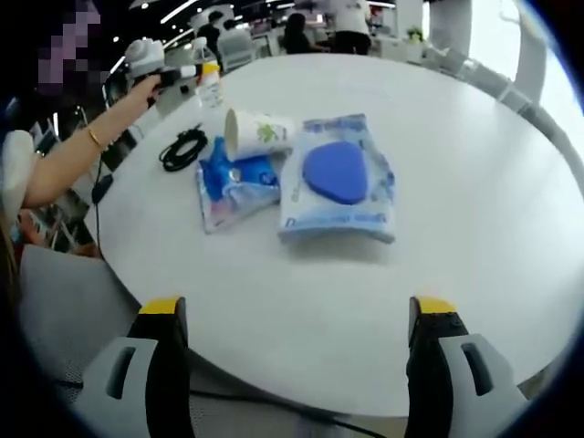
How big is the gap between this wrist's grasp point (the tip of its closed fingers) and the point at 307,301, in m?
0.036

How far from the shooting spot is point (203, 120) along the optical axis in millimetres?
405

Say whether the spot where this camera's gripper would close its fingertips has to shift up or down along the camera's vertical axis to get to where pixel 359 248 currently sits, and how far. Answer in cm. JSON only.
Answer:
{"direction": "up", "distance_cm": 2.4}

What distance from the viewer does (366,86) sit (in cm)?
40.4

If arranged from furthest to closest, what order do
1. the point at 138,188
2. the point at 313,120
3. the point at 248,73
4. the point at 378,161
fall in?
1. the point at 248,73
2. the point at 138,188
3. the point at 313,120
4. the point at 378,161

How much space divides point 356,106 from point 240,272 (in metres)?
0.366

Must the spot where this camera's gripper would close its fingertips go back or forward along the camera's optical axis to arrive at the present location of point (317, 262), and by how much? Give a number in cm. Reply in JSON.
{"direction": "forward", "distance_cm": 4.9}

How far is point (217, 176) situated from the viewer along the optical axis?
229 mm

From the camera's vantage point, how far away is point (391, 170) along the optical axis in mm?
210

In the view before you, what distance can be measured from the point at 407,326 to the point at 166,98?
5403 mm

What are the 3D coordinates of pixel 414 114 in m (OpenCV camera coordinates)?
(0.247, -0.211, 0.306)

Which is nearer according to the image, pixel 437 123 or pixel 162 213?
pixel 162 213

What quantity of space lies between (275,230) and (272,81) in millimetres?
533

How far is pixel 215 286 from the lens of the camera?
0.576ft

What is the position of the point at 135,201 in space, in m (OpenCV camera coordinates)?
(-0.310, -0.028, 0.279)

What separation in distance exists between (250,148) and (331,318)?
0.200 meters

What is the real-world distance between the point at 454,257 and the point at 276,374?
0.683ft

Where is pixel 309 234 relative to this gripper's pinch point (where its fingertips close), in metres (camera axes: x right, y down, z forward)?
(0.000, -0.040, 0.031)

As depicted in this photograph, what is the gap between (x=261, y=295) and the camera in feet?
0.544

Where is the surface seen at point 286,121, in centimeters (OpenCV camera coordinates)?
(-1.3, -12.4, 23.4)

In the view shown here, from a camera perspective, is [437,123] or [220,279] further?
[437,123]

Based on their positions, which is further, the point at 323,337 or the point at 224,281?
the point at 224,281

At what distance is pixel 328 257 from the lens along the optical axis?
0.178 metres

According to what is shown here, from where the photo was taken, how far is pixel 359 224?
0.152 metres

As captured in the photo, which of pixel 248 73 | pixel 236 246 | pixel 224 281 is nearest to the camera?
pixel 224 281

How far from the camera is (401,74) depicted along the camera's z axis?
48.5 centimetres

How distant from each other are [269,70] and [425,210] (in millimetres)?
757
